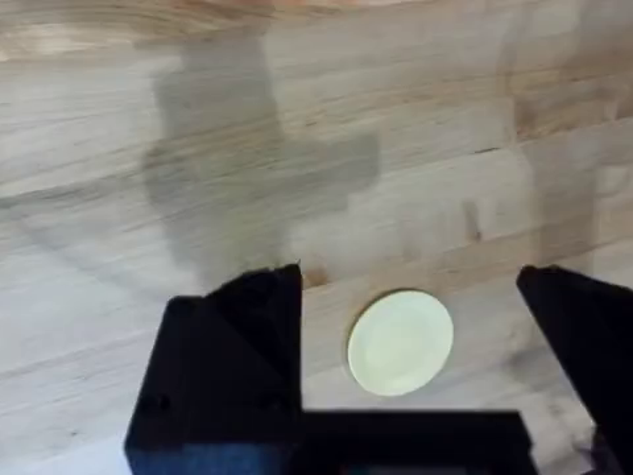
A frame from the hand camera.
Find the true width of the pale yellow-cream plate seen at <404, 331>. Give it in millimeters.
I'd say 114 mm.

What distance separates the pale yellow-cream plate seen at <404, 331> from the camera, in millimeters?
Maybe 483 mm.

